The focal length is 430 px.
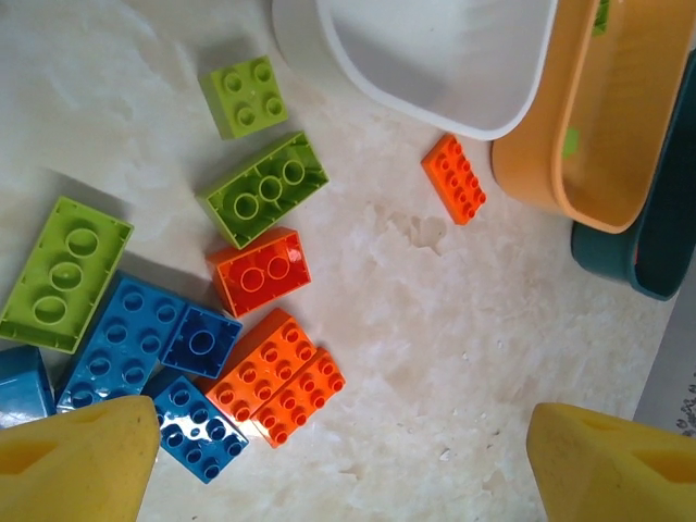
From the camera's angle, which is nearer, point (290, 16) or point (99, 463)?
point (99, 463)

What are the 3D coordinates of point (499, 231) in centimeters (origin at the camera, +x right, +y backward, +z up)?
(14.0, -37.5, 2.9)

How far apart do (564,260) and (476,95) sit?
9.80 inches

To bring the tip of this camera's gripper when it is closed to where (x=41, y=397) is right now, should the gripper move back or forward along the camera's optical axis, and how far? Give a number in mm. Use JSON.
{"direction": "forward", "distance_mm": 77}

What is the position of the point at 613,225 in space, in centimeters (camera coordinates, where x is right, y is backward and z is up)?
(23.0, -35.7, 3.3)

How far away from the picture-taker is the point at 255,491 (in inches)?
11.02

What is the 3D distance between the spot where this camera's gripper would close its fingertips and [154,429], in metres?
0.042

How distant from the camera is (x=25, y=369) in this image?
0.553 ft

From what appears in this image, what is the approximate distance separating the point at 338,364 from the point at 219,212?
140mm

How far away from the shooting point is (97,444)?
0.073 metres

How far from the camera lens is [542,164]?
11.88 inches

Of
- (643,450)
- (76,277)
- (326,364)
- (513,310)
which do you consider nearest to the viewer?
(643,450)

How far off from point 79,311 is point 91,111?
0.089 metres

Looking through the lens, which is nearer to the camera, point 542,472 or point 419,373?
point 542,472

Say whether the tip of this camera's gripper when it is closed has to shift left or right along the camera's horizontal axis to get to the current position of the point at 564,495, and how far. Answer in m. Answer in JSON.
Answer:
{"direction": "right", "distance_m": 0.042}

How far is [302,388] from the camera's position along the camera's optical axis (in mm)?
269

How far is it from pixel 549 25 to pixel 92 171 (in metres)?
0.267

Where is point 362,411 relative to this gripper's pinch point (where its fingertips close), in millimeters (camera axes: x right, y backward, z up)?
(16, -229, -77)

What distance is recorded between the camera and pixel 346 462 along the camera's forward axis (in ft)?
1.062

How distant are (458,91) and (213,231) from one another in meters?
0.190

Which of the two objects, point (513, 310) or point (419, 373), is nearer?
point (419, 373)

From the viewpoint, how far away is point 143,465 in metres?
0.089

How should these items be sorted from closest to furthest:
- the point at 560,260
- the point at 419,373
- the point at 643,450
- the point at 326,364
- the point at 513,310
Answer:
the point at 643,450 < the point at 326,364 < the point at 419,373 < the point at 513,310 < the point at 560,260

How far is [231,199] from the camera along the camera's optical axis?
21.3cm

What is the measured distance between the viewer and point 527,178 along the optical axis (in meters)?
0.321

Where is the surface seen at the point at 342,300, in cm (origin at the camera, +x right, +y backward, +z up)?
(0.1, -29.0, -2.4)

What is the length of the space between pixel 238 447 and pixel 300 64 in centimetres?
21.2
